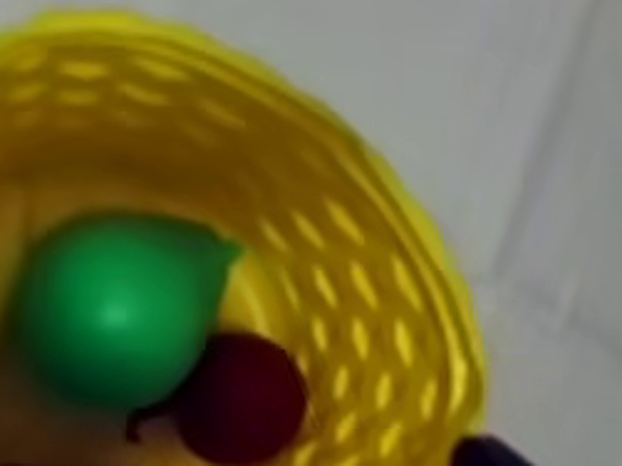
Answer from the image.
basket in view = yes
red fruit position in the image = (244, 400)
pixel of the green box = not in the image
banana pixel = banana not found
